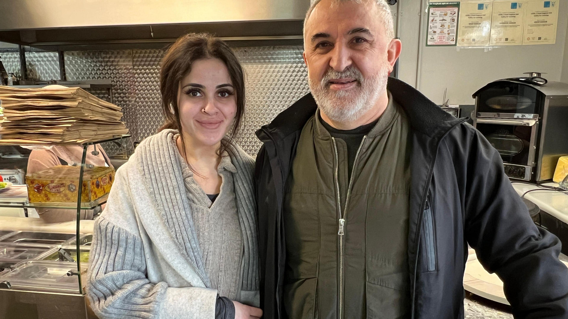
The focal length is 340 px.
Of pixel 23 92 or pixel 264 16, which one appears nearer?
pixel 23 92

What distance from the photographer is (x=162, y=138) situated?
1147mm

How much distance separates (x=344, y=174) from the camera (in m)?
1.04

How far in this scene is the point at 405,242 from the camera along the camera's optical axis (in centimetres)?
96

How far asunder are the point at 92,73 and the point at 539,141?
3417 millimetres

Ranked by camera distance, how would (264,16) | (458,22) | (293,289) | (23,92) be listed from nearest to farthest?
(293,289)
(23,92)
(264,16)
(458,22)

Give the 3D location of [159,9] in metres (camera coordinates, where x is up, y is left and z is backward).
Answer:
(0.95, 0.79, -2.17)

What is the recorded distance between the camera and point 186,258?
101 cm

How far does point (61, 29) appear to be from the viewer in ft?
7.74

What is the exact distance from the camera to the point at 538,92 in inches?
83.9

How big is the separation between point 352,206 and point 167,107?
688 mm

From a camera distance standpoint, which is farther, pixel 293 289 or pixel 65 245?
pixel 65 245

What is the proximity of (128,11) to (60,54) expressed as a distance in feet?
3.81

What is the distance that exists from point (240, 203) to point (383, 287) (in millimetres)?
505

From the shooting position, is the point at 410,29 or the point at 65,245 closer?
the point at 65,245

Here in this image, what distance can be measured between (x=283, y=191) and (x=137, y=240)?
46 centimetres

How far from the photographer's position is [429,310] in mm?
896

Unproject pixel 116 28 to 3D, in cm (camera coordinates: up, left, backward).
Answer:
(91, 117, -238)

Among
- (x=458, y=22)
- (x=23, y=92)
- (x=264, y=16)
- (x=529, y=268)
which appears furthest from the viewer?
(x=458, y=22)

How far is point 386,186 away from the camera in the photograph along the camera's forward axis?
0.99 meters

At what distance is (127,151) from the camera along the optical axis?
2.88m

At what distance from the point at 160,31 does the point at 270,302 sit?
219 centimetres

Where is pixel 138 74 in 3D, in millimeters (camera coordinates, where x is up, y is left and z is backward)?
(720, 1234, -2910)
